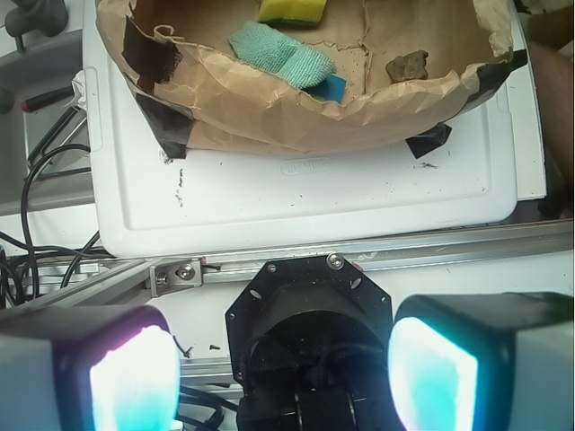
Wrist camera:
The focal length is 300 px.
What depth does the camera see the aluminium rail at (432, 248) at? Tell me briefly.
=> Maybe 285 millimeters.
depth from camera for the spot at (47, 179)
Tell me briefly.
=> Depth: 321 millimeters.
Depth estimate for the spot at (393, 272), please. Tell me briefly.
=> Roughly 287 millimeters.
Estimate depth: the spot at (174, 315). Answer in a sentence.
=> I'd estimate 299 millimeters.
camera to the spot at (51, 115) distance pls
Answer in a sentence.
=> The camera is 325 millimeters from the spot at (51, 115).
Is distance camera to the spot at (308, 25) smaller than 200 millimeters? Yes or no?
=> No.
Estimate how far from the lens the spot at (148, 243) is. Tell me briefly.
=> Estimated at 298 millimeters.
